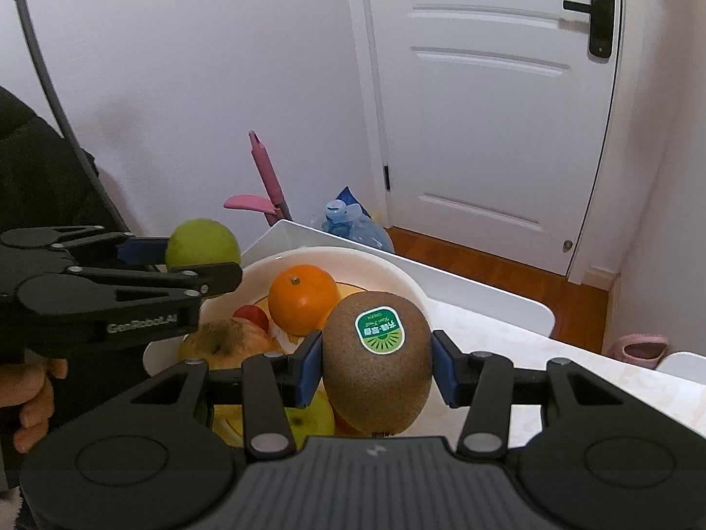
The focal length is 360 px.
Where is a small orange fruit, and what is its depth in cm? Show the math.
Location: (303, 293)
Edge pixels: (278, 325), (323, 270)
Size in pixels = √((323 - 278)² + (325 - 270)²) = 71 px
Real size ≈ 5.7 cm
Distance from the camera = focal length · real size / size in pixels = 360 · 5.7 / 71 = 28.9 cm
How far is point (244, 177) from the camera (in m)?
0.879
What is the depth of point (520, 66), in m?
0.873
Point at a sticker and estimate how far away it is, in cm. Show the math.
Location: (382, 333)
Edge pixels: (360, 339), (400, 323)
Size in pixels = √((400 - 360)² + (339 - 323)²) = 43 px
Real size ≈ 1.6 cm
Distance from the camera = focal length · real size / size in pixels = 360 · 1.6 / 43 = 13.4 cm
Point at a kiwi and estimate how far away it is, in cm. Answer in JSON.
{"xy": [376, 393], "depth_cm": 11.7}
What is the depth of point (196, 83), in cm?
65.9
